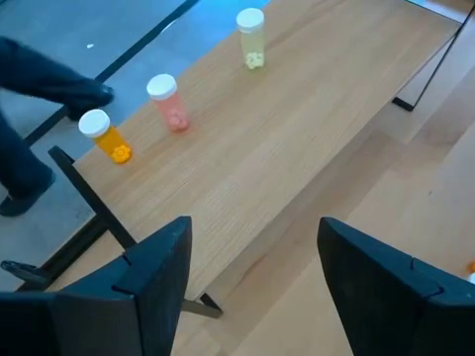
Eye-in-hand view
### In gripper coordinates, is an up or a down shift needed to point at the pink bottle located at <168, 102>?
up

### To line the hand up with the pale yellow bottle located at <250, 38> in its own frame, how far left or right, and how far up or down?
right by 1.5 centimetres, then up by 8.1 centimetres

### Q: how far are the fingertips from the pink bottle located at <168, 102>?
21.7 centimetres

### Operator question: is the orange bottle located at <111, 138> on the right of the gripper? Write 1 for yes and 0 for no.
0

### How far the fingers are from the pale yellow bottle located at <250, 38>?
26.5 centimetres

